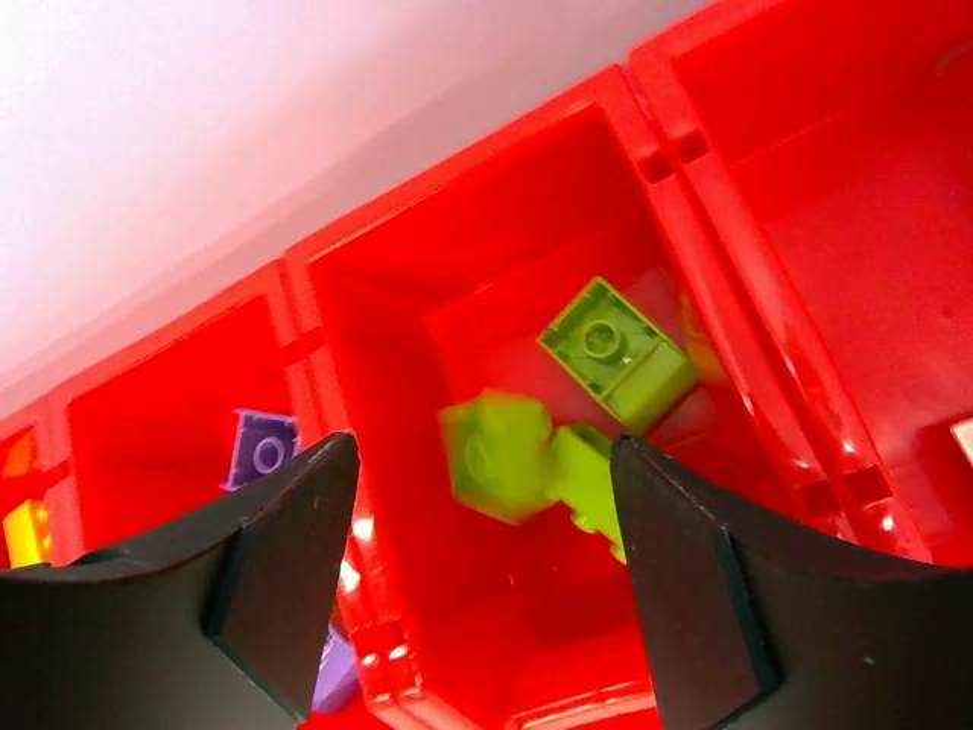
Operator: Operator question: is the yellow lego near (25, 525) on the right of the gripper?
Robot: no
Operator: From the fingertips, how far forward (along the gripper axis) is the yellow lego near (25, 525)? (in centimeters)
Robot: About 4.7 cm along the axis.
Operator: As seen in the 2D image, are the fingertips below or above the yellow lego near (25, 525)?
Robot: The fingertips appear above the yellow lego near (25, 525) in the 2D image.
